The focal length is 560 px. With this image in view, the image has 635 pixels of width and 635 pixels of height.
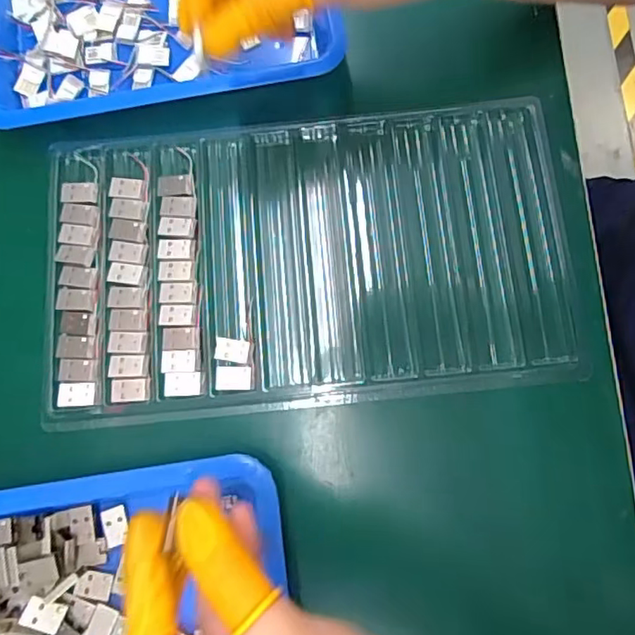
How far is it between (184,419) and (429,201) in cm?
18.5

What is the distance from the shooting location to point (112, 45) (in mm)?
333

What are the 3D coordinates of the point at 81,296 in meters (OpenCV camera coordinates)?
(-0.130, -0.014, 0.316)

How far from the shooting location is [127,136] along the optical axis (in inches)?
12.92

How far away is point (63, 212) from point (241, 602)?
0.23 metres

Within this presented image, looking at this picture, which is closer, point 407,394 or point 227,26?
point 227,26

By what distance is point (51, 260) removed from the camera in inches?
12.48

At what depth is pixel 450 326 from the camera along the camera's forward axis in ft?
1.03

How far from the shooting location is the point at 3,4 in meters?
0.33

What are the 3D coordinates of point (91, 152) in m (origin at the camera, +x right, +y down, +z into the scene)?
(-0.134, -0.099, 0.326)

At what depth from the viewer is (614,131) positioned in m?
1.05

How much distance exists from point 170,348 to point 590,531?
0.24 metres

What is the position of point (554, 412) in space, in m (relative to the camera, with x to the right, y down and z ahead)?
(0.129, 0.050, 0.307)

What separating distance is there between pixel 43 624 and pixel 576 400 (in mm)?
286

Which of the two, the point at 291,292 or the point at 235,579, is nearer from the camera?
the point at 235,579

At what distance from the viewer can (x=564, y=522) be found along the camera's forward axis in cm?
30.8

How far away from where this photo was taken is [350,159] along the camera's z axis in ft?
1.06

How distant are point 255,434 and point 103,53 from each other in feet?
0.81

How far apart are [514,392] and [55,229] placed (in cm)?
27.2

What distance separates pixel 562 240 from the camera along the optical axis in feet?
1.03

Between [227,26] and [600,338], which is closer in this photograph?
[227,26]
